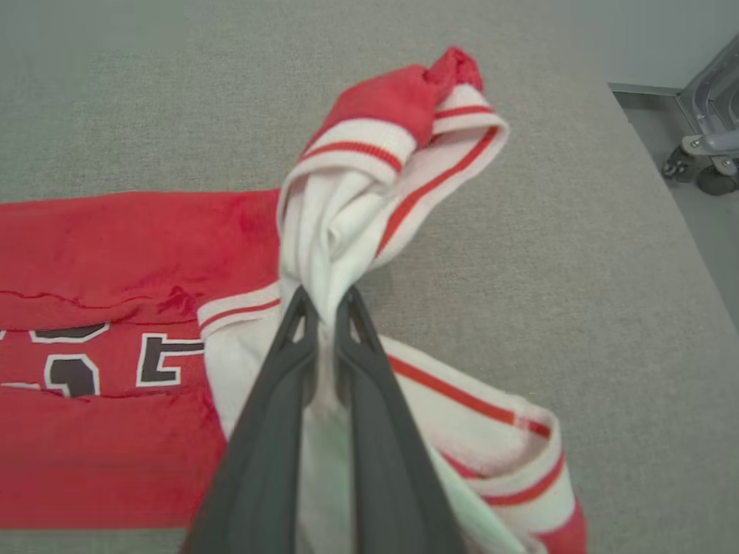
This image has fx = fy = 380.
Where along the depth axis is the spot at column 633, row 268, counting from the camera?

It's about 245 mm away.

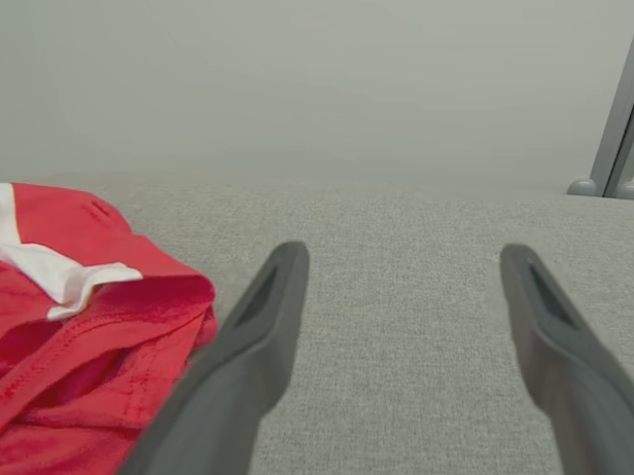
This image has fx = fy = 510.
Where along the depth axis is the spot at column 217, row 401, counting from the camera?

It's about 73 mm away.

